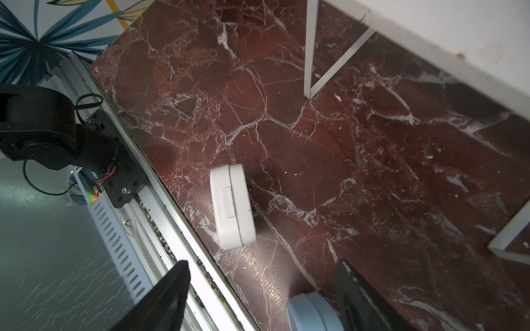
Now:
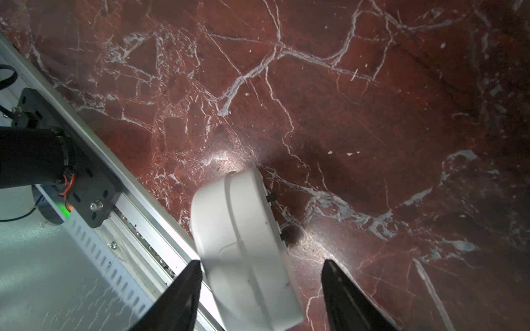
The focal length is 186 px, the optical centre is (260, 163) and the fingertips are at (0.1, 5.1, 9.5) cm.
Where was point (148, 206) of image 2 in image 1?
[163, 196]
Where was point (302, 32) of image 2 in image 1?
[277, 110]
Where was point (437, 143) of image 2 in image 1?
[338, 173]
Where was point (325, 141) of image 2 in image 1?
[283, 166]
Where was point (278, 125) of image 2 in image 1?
[259, 154]
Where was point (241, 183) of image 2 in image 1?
[237, 170]
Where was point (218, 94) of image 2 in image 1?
[227, 133]
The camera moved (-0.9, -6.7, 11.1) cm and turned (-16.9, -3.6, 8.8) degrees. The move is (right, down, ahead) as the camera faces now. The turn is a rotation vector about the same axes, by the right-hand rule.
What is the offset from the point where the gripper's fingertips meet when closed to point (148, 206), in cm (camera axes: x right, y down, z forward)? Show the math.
In image 1: (163, 196)
Lens distortion: small
Without the rotation = (163, 196) rotated by (16.9, 3.6, -8.8) degrees = (181, 154)
Shift in y = 154 - 206 = -52 px
Pixels from centre = 154 - 163 = -9 px
Depth = (focal length * move down - pixels from centre * move ahead) / shift = (186 * (-6.7) - (-9) * 11.1) / (-52) = (-1246.2 - (-99.9)) / (-52) = -1146.3 / (-52) = 22.0 cm
Right of the camera ~ -13.2 cm
Down from the camera ~ 4.8 cm
Offset = (right, down, depth) - fingertips = (-13.2, 4.8, 22.0) - (0.1, 5.1, 9.5) = (-13.3, -0.3, 12.5) cm
Between the fingers? no
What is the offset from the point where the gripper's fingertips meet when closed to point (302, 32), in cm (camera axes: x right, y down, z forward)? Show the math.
In image 1: (277, 110)
Lens distortion: small
Without the rotation = (277, 110) rotated by (16.9, 3.6, -8.8) degrees = (278, 39)
Shift in x = 278 - 302 = -24 px
Pixels from centre = 278 - 260 = 18 px
Depth = (focal length * move right - pixels from centre * move ahead) / shift = (186 * (-0.9) - 18 * 11.1) / (-24) = (-167.4 - 199.8) / (-24) = -367.2 / (-24) = 15.3 cm
Right of the camera ~ 3.5 cm
Down from the camera ~ -10.0 cm
Offset = (right, down, depth) - fingertips = (3.5, -10.0, 15.3) - (0.1, 5.1, 9.5) = (3.4, -15.1, 5.8) cm
Between the fingers? no
